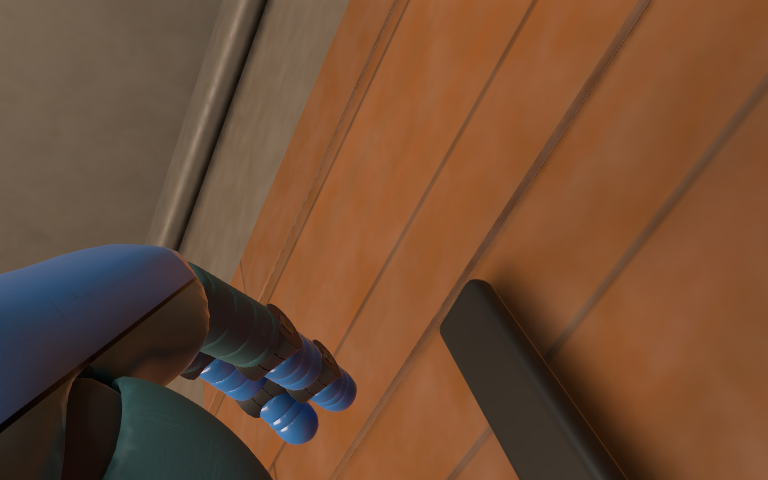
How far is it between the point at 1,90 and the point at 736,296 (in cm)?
131.5

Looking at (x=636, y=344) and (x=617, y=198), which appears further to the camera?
(x=617, y=198)

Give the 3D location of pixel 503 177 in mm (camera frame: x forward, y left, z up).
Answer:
(307, -59, 31)

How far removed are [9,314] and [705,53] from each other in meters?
0.23

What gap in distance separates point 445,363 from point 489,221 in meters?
0.08

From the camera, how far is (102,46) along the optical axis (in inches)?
46.11

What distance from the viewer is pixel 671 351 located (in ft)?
0.69

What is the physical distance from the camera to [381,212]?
412 mm

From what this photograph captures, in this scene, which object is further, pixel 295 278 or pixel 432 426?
pixel 295 278

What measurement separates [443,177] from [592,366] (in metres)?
0.15

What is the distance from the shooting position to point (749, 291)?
7.51 inches

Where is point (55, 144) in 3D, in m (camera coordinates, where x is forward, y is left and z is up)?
(1.259, 0.667, 0.194)

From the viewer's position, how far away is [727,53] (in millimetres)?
213

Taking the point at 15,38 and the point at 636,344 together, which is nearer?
the point at 636,344

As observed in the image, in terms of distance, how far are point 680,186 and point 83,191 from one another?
1351 mm

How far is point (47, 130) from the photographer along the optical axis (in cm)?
123.7

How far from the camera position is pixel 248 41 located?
1045 mm

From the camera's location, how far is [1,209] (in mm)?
1310

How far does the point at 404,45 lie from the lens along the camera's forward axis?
0.43m

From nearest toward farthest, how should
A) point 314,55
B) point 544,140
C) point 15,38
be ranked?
1. point 544,140
2. point 314,55
3. point 15,38

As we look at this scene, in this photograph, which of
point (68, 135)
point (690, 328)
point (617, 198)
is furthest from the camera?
point (68, 135)

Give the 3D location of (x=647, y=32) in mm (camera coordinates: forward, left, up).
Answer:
(245, -104, 82)

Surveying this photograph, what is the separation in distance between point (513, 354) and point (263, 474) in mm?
173
